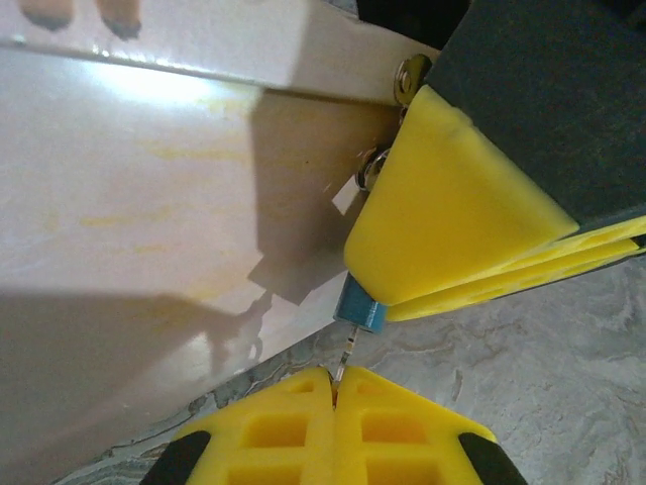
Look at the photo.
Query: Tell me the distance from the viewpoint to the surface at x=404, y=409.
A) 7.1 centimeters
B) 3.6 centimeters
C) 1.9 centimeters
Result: A
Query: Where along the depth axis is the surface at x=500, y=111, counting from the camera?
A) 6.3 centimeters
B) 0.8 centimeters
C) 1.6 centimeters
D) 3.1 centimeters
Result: A
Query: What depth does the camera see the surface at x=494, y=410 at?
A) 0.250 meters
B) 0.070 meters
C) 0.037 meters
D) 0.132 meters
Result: A
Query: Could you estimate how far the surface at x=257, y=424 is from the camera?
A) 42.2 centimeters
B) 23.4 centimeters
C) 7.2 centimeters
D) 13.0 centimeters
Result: C
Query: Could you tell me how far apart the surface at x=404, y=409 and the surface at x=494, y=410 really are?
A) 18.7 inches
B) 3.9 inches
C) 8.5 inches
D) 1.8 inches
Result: C
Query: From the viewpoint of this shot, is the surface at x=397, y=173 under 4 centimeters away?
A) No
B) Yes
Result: A
